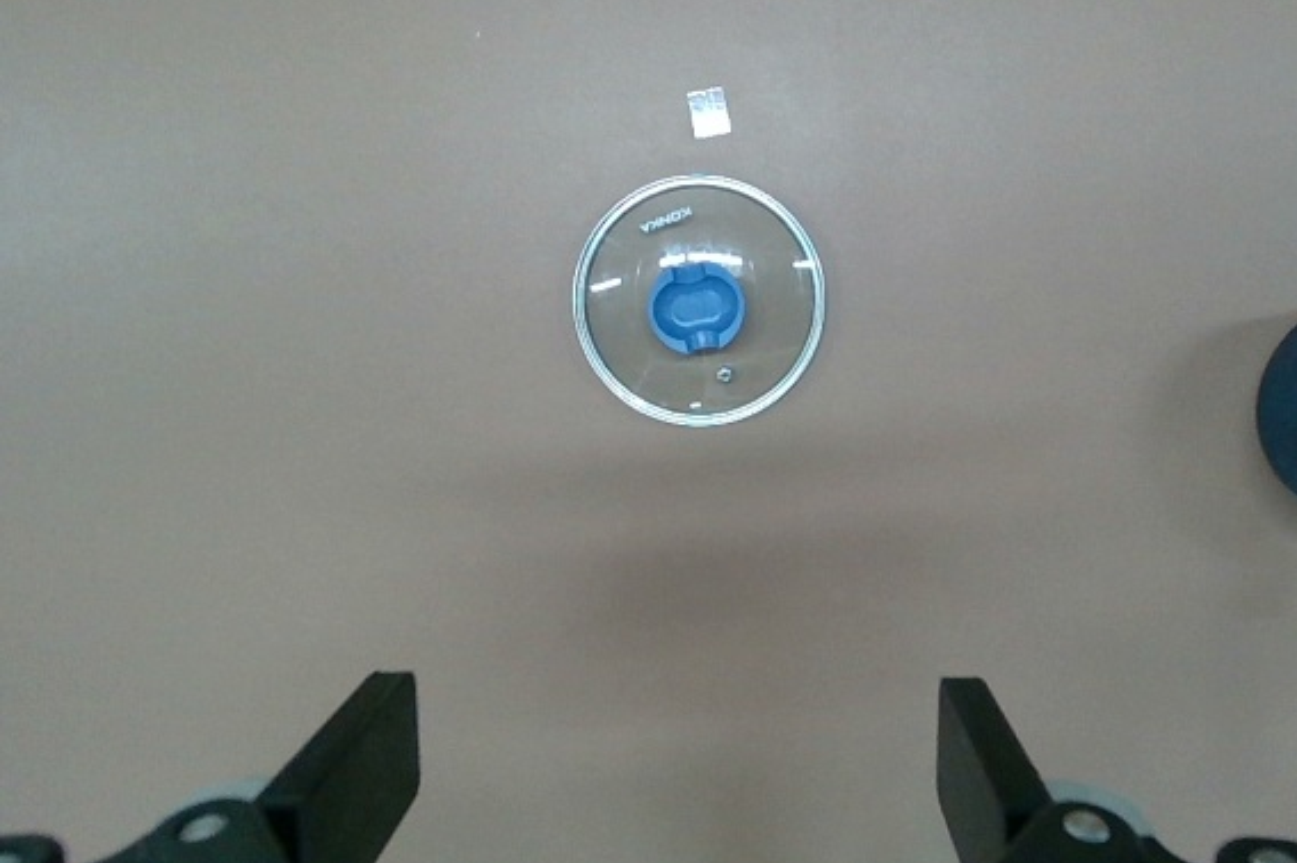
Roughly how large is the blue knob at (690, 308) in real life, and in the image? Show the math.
Real span: about 6.2 cm
Edge pixels: (649, 308), (745, 308)
Apparent span = 745 - 649 = 96 px
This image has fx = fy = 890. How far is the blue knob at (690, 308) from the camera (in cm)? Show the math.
Distance = focal length * real span / apparent span = 890 * 6.2 / 96 = 57.5 cm
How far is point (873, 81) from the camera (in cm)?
59.6
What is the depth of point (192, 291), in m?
0.619
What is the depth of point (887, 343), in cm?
61.6
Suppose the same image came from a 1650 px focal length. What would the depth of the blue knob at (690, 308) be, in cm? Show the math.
Distance = focal length * real span / apparent span = 1650 * 6.2 / 96 = 106.6 cm
